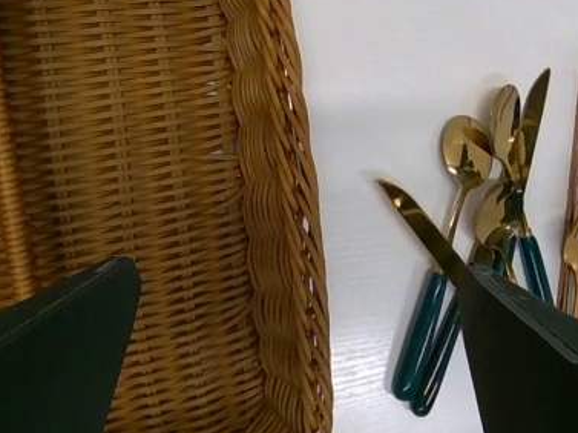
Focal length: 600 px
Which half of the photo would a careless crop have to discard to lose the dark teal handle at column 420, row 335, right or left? right
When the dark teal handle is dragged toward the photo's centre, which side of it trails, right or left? right
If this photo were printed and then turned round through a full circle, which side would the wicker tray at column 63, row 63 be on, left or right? left
